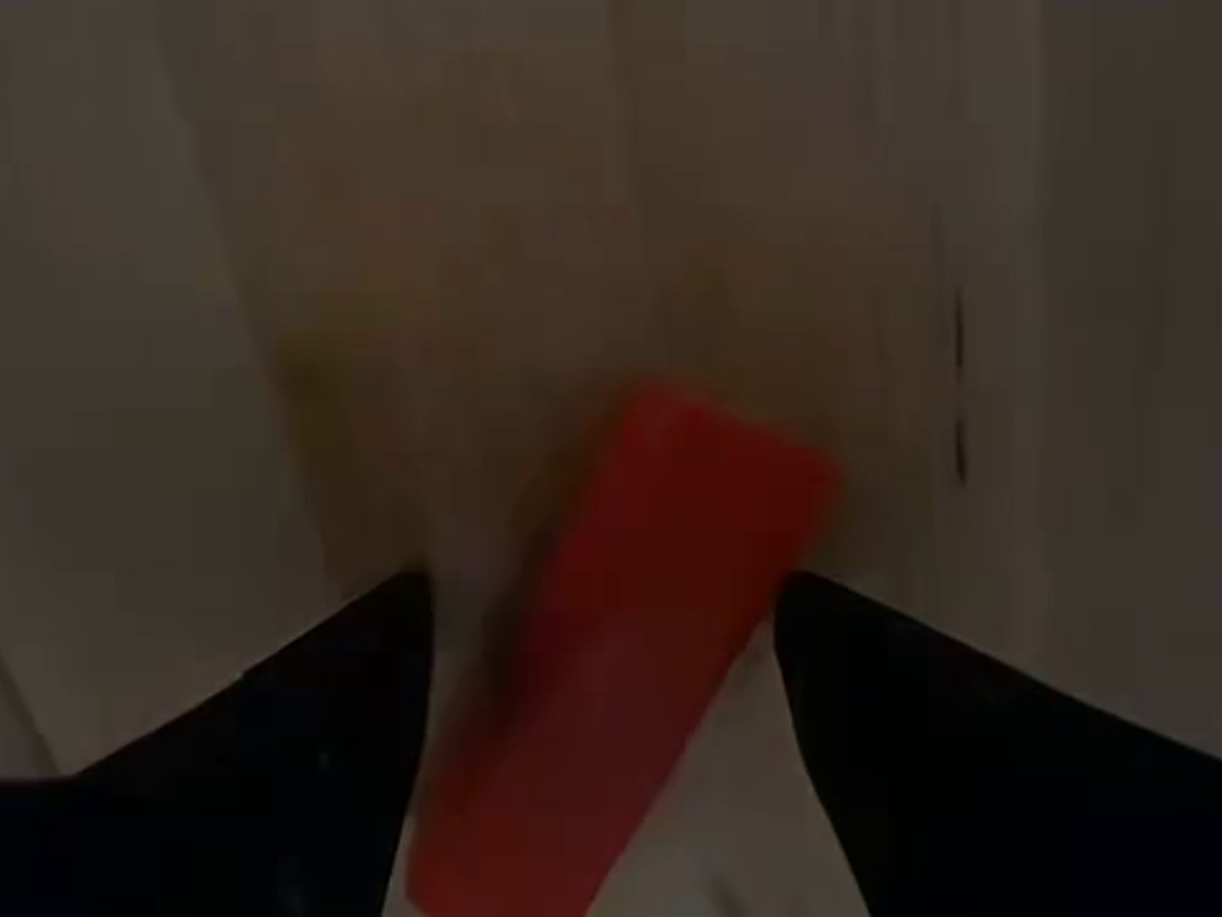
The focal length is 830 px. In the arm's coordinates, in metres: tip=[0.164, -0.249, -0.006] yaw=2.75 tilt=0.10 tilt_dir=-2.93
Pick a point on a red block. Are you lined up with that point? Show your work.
Red block: pixel (627, 635)
Where the gripper would land: (604, 610)
Gap right in the picture ≈ 0.003 m
Gap up in the picture ≈ -0.003 m
Picture right, in the arm's axes = (cos(yaw), sin(yaw)) = (cos(2.75), sin(2.75)) = (-0.924, 0.382)
Picture up, in the arm's axes = (-sin(yaw), cos(yaw)) = (-0.382, -0.924)
Move = gap right * picture right + gap up * picture up = 0.003 * (-0.924, 0.382) + (-0.003) * (-0.382, -0.924) = (-0.002, 0.004) m
Goal = tip + move = (0.164, -0.249) + (-0.002, 0.004) = (0.162, -0.245) m
Length of the move = sqrt((-0.002)^2 + 0.004^2) = 0.004 m
Lined up (within 0.02 m)? 0.004 < 0.02, so yes
